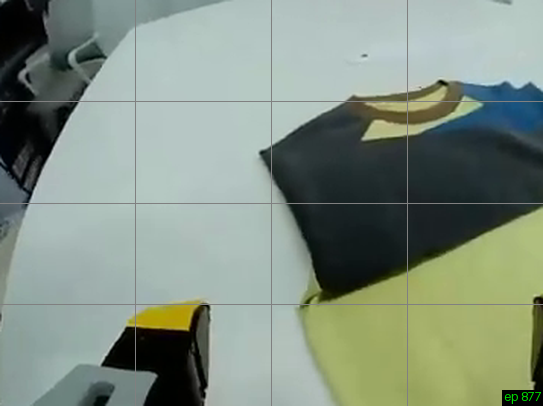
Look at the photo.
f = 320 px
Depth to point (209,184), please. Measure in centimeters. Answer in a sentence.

Its depth is about 28.4 centimetres.

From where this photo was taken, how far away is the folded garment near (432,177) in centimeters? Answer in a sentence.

The depth is 23.4 centimetres.

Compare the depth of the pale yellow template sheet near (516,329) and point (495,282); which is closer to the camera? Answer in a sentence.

That's the pale yellow template sheet near (516,329).

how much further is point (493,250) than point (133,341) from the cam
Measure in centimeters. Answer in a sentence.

It's 9.8 centimetres deeper.

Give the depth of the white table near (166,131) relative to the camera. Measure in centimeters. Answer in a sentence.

The white table near (166,131) sits about 35.8 centimetres away.

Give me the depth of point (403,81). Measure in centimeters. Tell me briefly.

35.0 centimetres or so.

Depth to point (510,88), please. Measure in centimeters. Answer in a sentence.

The depth is 29.9 centimetres.

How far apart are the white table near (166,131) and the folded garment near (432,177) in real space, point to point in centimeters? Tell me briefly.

Roughly 28.8 centimetres in a straight line.

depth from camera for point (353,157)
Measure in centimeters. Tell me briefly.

Maybe 26.6 centimetres.

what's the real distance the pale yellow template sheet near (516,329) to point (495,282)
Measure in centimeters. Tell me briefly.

Best guess: 3.7 centimetres.

